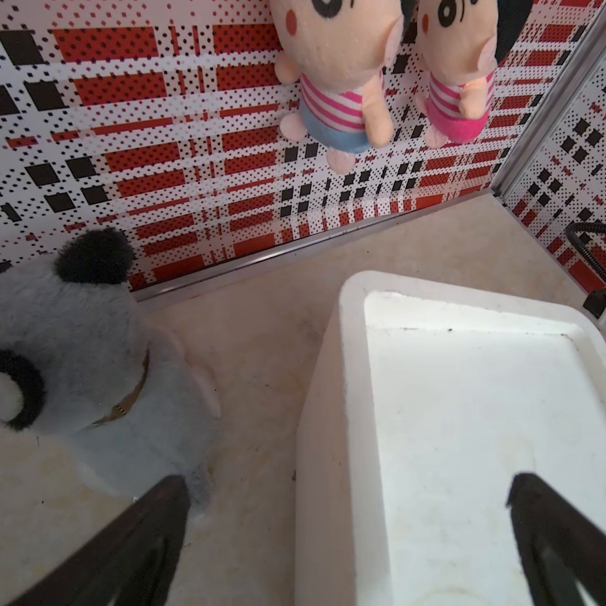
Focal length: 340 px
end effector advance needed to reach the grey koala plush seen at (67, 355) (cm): 11.1
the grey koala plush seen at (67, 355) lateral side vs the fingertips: left
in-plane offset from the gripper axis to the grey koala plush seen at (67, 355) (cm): left 17.3, down 3.6
